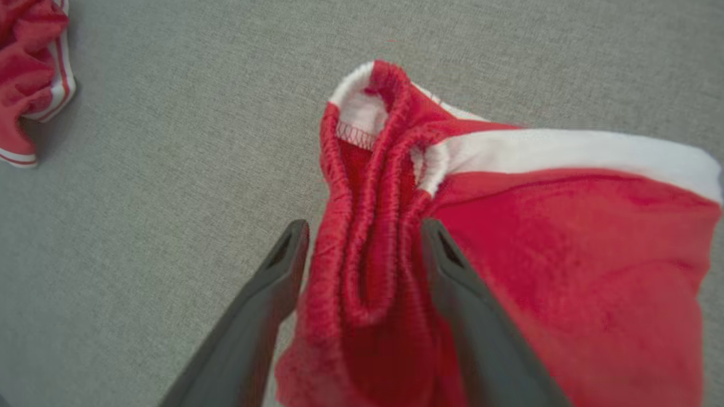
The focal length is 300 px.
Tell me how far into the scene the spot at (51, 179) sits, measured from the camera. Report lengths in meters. around 0.206 meters
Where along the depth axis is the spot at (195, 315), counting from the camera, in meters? around 0.167 meters
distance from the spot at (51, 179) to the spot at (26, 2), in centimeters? around 13.4 centimeters
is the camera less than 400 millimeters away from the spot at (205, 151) yes
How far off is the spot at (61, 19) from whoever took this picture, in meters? around 0.217 meters
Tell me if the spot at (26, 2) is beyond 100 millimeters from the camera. yes
